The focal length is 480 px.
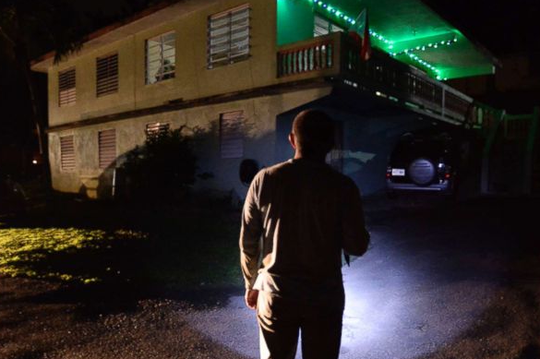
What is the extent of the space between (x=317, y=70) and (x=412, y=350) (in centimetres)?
849

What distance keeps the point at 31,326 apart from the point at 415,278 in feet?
14.3

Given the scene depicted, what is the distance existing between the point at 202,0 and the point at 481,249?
10.8 m

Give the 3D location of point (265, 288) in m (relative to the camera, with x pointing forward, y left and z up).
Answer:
(2.47, 0.02, -0.56)

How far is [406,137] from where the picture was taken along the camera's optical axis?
40.1 ft

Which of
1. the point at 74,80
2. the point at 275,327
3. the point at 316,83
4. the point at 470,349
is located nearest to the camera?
the point at 275,327

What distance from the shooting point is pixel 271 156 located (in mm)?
12700

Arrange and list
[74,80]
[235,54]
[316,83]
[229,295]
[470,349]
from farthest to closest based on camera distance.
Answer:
[74,80]
[235,54]
[316,83]
[229,295]
[470,349]

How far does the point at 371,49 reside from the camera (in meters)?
12.3

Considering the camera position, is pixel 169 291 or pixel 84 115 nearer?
pixel 169 291

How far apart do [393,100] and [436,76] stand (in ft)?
37.9

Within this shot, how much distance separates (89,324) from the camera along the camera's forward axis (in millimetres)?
4876

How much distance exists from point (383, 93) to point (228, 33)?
4.82 m

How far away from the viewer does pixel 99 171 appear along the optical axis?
19170mm

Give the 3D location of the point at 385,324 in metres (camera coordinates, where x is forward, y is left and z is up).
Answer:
(4.66, -1.16, -1.45)

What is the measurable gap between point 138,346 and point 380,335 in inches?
86.6

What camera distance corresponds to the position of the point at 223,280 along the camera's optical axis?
6.44 meters

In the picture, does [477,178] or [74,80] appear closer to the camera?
[477,178]

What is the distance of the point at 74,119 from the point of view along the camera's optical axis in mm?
20999

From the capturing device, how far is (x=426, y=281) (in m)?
5.83

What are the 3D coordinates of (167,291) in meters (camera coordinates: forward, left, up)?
(6.04, 1.26, -1.40)

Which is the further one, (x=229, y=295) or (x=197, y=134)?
(x=197, y=134)

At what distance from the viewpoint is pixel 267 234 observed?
2491 mm
